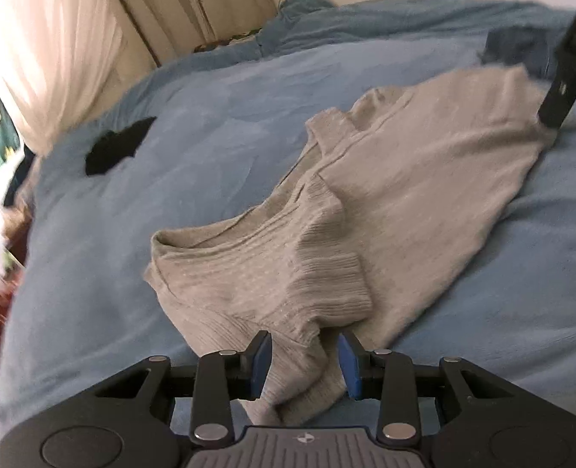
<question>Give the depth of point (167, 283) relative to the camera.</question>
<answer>23.2 centimeters</answer>
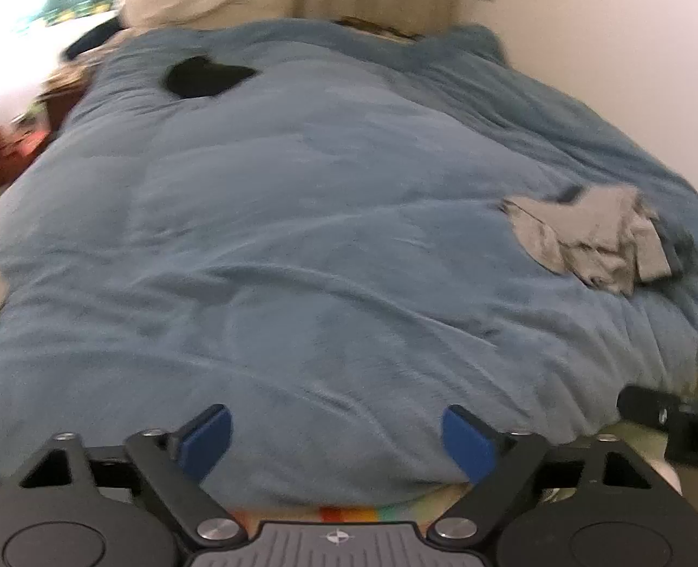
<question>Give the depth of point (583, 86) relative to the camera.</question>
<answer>101.1 centimeters</answer>
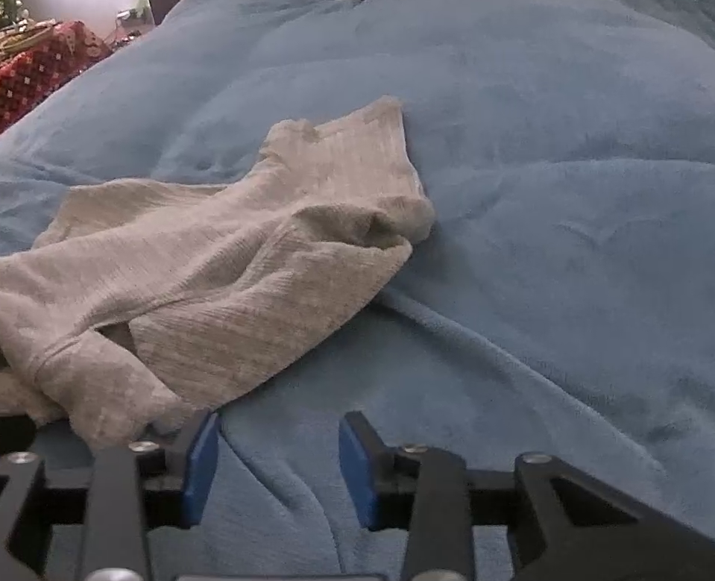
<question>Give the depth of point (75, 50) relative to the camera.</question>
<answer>161.2 centimeters</answer>
